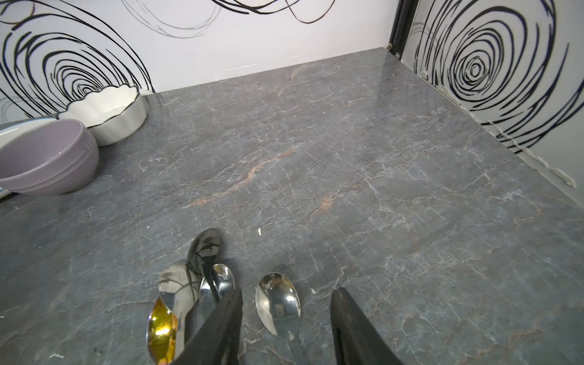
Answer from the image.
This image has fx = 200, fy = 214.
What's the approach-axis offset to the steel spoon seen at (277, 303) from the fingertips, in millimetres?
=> Estimated 53 millimetres.
